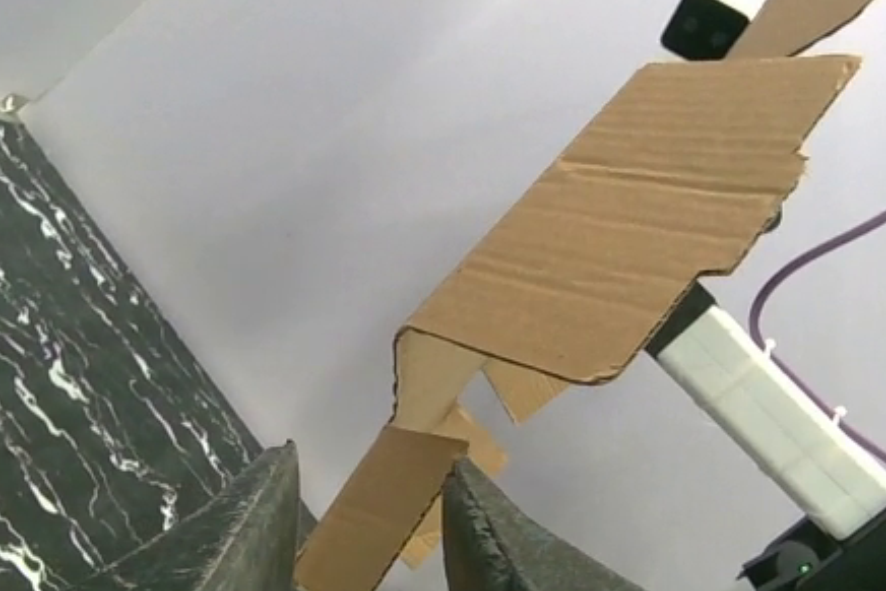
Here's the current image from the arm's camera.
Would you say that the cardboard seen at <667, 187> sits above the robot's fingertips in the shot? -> Yes.
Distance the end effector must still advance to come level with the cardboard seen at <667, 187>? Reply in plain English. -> The forward offset of the cardboard seen at <667, 187> from the gripper's fingertips along the approach axis is 46 mm.
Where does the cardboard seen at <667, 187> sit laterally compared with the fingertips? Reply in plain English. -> Laterally, the cardboard seen at <667, 187> lies away from the gripper tips by 59 mm to the right.
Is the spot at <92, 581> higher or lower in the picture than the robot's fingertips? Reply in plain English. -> The spot at <92, 581> is lower in the picture.
